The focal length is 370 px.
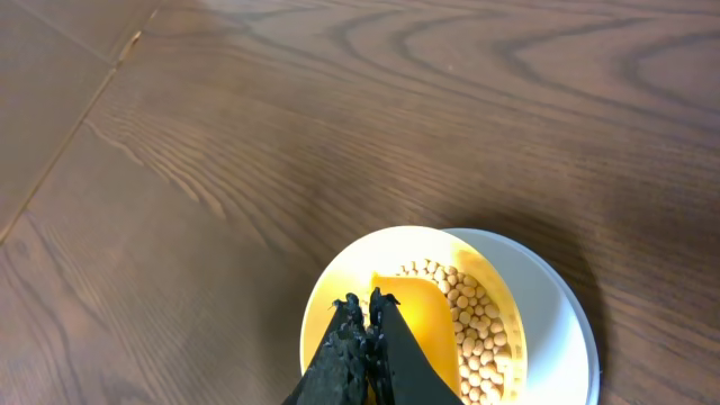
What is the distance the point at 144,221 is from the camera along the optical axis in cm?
46.9

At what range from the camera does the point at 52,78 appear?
24.87 inches

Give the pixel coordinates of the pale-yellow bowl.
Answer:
(332, 295)

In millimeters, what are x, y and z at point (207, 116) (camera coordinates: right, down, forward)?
(-200, -113, 489)

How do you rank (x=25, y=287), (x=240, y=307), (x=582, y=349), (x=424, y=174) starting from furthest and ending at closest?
1. (x=25, y=287)
2. (x=240, y=307)
3. (x=424, y=174)
4. (x=582, y=349)

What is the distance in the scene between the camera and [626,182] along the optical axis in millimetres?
233

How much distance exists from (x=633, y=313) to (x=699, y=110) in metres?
0.14

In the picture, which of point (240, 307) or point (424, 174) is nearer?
point (424, 174)

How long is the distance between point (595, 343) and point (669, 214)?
0.294 feet

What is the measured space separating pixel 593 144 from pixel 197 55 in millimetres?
552

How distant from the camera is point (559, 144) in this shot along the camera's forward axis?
0.26 metres

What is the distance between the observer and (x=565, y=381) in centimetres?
18.1

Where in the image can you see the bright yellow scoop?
[419, 331]

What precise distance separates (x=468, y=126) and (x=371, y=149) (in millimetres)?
88

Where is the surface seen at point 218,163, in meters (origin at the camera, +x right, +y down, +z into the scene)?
(-0.166, -0.045, 0.440)

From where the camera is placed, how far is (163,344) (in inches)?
14.67

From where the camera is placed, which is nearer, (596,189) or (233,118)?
(596,189)

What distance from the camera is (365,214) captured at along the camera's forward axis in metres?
0.32

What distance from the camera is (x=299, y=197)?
35.9 cm
